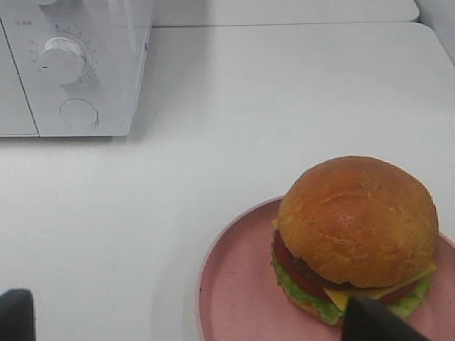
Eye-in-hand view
Q: A hand reaching in from which edge of the photo is more likely to knock the burger located at (359, 235), left or right?
[A] left
[B] right
A: B
Q: Say someone nudges the burger located at (359, 235) straight toward the middle of the picture. Would it slide right or left?
[A] left
[B] right
A: A
